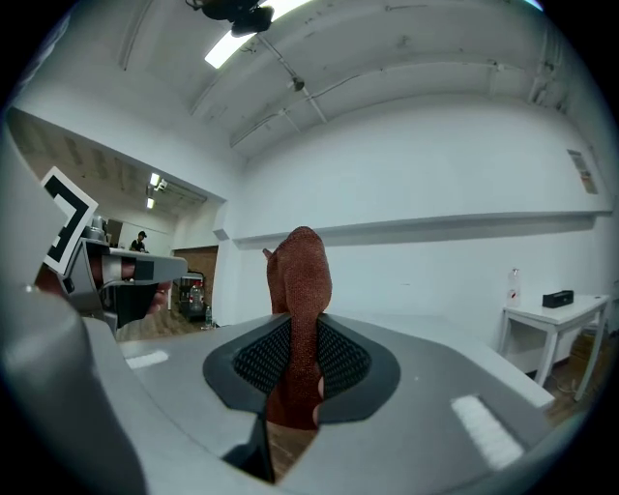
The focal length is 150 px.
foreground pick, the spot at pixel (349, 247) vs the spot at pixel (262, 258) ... The spot at pixel (349, 247).
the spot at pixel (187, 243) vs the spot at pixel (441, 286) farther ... The spot at pixel (187, 243).
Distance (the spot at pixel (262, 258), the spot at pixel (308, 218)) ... 0.84 meters.
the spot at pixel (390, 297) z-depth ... 1.01 meters.
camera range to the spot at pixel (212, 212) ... 2.79 meters.
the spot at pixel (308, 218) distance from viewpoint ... 1.39 meters.
